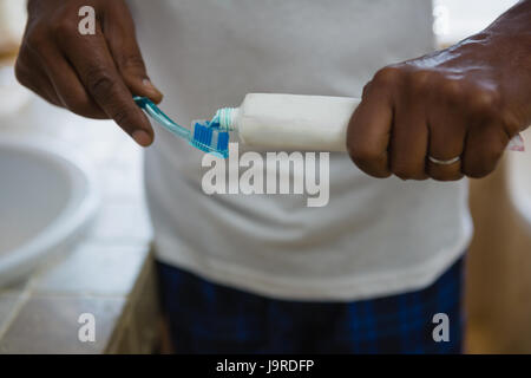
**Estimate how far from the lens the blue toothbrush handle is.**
Approximately 615 millimeters

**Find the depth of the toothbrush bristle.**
Approximately 581 millimeters

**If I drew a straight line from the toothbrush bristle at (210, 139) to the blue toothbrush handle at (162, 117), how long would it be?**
Approximately 55 millimeters

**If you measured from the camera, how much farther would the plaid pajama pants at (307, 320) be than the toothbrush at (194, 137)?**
Approximately 240 millimeters

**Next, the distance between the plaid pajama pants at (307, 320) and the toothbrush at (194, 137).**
Approximately 310 millimeters

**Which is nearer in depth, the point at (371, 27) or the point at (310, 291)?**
The point at (371, 27)

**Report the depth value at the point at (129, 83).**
Approximately 617 millimeters

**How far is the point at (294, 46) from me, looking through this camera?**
Approximately 697 millimeters

